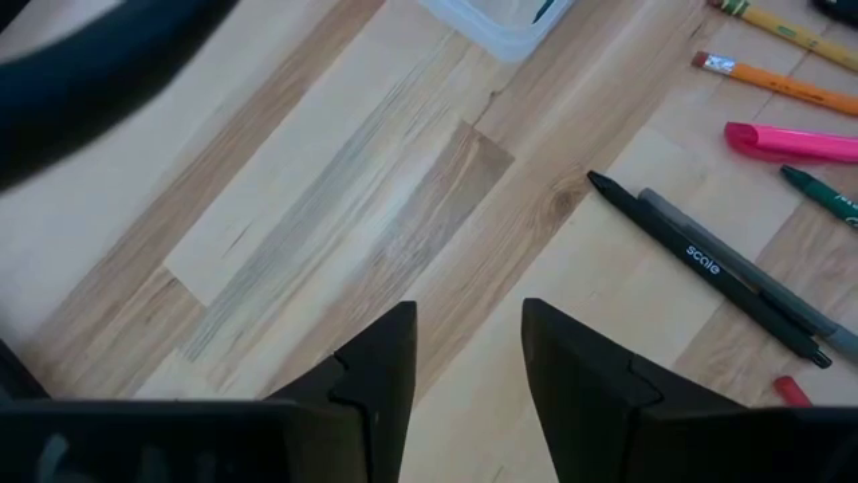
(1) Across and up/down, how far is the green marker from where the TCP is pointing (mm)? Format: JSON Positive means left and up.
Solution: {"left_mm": -185, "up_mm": 8}
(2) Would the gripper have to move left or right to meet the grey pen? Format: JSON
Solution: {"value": "right"}
